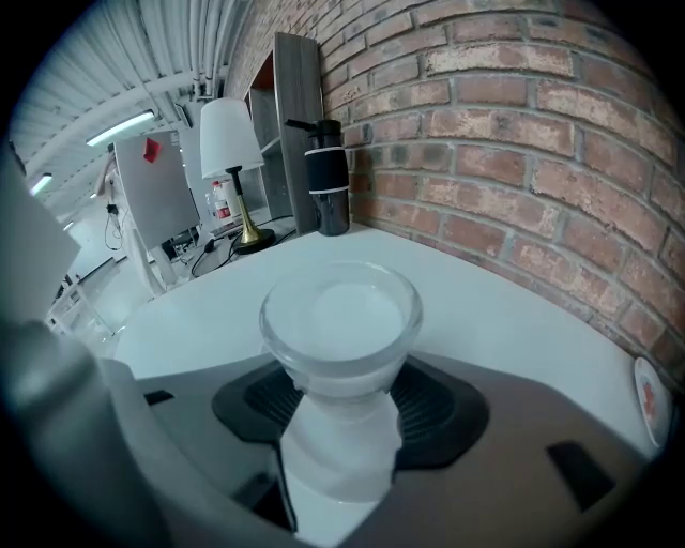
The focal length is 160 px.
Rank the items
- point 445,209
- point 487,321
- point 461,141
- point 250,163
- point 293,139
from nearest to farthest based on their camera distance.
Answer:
point 487,321
point 461,141
point 445,209
point 250,163
point 293,139

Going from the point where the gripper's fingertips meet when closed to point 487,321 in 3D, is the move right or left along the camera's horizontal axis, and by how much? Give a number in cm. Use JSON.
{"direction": "right", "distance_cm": 17.8}

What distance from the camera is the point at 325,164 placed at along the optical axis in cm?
28.4

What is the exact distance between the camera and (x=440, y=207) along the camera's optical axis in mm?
255

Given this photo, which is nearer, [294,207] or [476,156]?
[476,156]

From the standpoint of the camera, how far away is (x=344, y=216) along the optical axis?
1.191 feet

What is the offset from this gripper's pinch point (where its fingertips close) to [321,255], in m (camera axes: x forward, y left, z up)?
(0.199, 0.039, 0.087)

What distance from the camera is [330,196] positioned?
1.053ft

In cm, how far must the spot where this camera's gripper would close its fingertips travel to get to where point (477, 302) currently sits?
19.7

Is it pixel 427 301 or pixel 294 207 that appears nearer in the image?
pixel 427 301

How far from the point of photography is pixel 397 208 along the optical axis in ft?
1.075

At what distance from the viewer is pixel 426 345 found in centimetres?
14.4

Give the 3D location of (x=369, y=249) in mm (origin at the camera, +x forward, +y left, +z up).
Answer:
(309, -47, 45)

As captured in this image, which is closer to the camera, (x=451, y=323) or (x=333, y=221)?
(x=451, y=323)

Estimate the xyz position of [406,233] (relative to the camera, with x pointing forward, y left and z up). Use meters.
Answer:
(0.337, -0.134, 0.086)

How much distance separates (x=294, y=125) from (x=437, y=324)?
0.395 metres

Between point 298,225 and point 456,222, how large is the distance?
0.398 metres

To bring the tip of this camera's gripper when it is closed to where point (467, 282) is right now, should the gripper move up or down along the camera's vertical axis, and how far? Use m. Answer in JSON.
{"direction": "up", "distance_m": 0.039}

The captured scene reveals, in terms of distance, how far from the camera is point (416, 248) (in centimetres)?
30.1

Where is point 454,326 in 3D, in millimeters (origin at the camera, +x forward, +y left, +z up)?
(156, -122, -61)

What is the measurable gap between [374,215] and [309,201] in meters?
0.196

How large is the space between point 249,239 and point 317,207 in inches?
8.27

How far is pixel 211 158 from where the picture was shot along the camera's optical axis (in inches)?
9.60

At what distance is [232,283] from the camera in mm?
250

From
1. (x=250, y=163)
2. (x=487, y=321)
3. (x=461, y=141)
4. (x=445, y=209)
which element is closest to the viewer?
(x=487, y=321)

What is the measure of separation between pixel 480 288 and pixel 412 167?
0.794 feet
